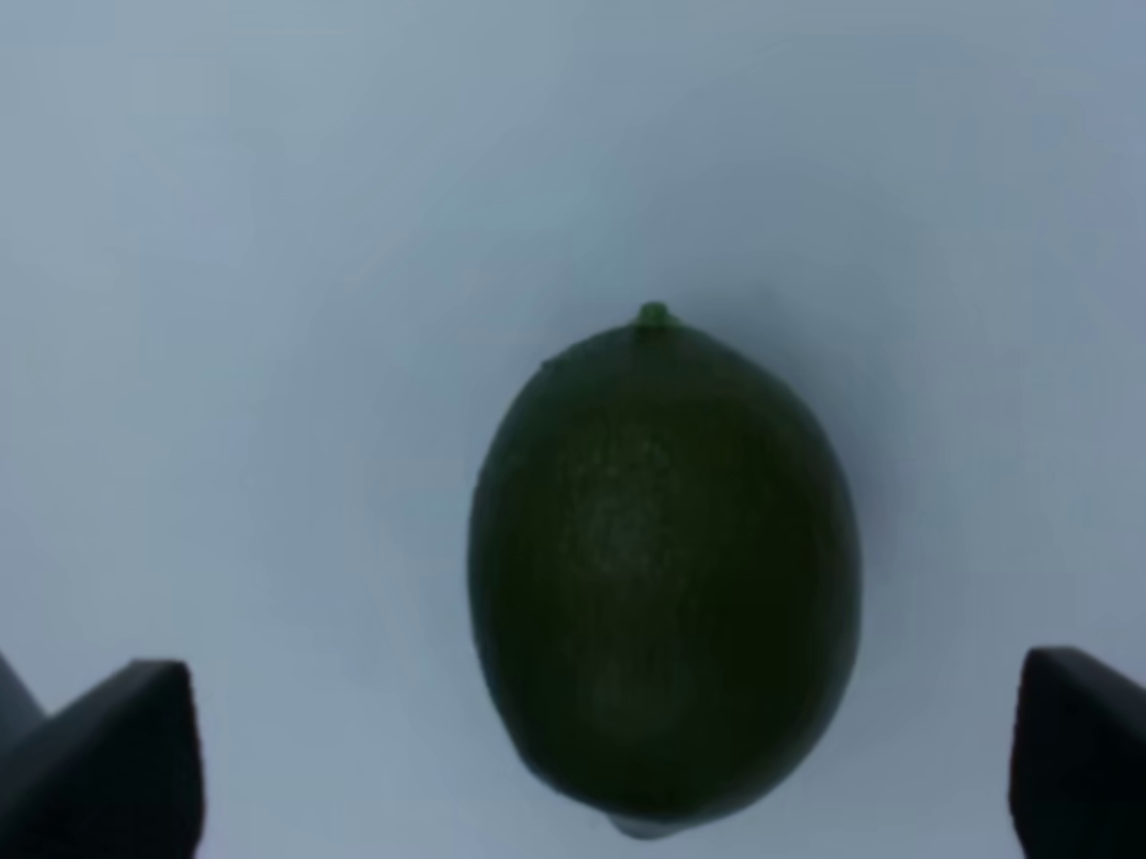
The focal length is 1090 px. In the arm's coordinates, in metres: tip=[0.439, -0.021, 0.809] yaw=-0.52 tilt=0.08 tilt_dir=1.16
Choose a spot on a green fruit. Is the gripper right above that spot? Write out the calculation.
Green fruit: pixel (667, 546)
Spot straight below the gripper: (593, 619)
Error right in the picture ~ 0.009 m
Error up in the picture ~ 0.010 m
Picture right, in the arm's axes = (cos(yaw), sin(yaw)) = (cos(-0.52), sin(-0.52)) = (0.868, -0.497)
Picture up, in the arm's axes = (-sin(yaw), cos(yaw)) = (0.497, 0.868)
Move = error right * picture right + error up * picture up = 0.009 * (0.868, -0.497) + 0.010 * (0.497, 0.868) = (0.013, 0.004) m
Target = tip + move = (0.439, -0.021) + (0.013, 0.004) = (0.452, -0.017) m
Distance to move = sqrt(0.013**2 + 0.004**2) = 0.014 m
Lined up (within 0.02 m)? 0.014 < 0.02, so yes
